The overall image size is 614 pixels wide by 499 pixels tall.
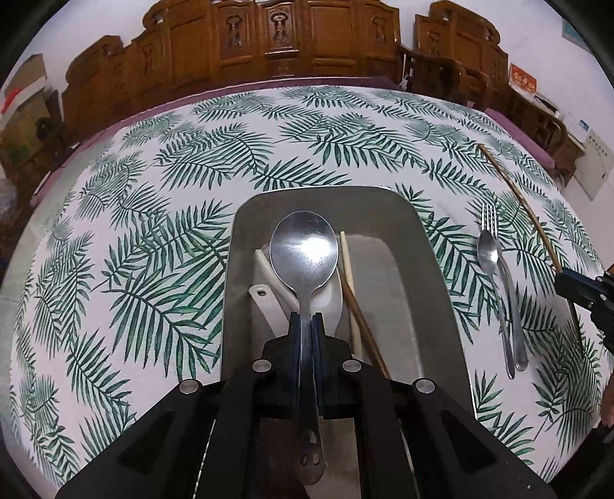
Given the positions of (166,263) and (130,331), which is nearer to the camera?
(130,331)

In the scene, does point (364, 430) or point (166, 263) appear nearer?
point (364, 430)

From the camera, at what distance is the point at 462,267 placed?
0.184 meters

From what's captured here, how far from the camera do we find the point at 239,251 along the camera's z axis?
14.8 centimetres

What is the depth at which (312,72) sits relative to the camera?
2.831 ft

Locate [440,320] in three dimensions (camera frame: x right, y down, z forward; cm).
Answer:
(8.0, 3.6, 12.2)

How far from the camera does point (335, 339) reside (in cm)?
9.7

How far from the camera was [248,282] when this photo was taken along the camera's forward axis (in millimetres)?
167

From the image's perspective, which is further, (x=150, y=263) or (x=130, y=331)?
(x=150, y=263)

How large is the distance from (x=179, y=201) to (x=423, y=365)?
0.286 metres

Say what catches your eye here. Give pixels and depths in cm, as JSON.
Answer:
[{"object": "chopsticks", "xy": [352, 299], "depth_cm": 15.8}]

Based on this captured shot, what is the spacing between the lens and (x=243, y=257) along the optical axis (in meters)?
0.156

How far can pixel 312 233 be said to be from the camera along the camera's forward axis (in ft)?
0.471

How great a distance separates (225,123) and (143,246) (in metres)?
0.271

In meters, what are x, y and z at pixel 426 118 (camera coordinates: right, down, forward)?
(0.243, -0.290, 0.368)

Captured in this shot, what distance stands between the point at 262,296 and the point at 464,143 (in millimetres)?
430

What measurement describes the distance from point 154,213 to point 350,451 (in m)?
0.292

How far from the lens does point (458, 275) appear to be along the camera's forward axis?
0.179 metres
